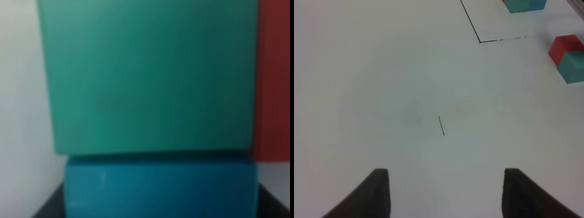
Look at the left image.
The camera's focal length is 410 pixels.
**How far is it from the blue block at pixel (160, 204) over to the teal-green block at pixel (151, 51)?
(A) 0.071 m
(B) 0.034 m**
B

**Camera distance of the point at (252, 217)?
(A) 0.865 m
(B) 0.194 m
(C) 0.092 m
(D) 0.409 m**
C

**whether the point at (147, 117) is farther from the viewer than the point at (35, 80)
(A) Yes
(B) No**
B

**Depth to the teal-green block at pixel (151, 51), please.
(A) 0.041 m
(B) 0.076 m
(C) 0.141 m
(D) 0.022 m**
B

